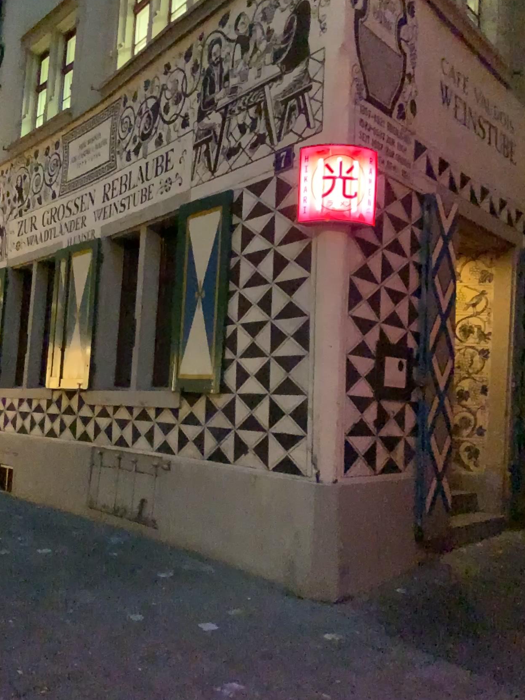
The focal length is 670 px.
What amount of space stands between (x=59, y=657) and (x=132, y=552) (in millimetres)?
1857

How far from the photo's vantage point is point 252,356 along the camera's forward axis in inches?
190

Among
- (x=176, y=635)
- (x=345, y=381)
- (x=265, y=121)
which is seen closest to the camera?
(x=176, y=635)

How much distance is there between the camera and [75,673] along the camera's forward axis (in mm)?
2973

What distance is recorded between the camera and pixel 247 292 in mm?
4933

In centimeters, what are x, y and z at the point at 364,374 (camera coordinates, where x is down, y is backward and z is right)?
(17, -459, 69)

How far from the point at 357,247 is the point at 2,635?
3120mm

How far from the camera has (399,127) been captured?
4790 millimetres

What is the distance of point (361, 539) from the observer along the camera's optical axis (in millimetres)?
4488

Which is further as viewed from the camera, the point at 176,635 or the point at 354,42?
the point at 354,42

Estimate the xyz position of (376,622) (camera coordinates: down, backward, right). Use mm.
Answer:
(1549, -3849, 651)

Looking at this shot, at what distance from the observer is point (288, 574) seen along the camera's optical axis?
4.38 metres

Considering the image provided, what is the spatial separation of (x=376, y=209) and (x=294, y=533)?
7.36 ft

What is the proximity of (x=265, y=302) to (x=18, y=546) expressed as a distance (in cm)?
256

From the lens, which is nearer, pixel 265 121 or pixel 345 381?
pixel 345 381

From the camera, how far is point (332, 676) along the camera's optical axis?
10.2ft

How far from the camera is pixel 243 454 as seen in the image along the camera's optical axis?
4846 millimetres

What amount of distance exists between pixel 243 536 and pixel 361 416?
47.3 inches

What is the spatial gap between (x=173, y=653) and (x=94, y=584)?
1149 mm

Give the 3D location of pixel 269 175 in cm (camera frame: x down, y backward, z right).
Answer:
(-127, -489, 5)

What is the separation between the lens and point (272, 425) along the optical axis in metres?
4.67

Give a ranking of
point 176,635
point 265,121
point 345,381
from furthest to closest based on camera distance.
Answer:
point 265,121, point 345,381, point 176,635
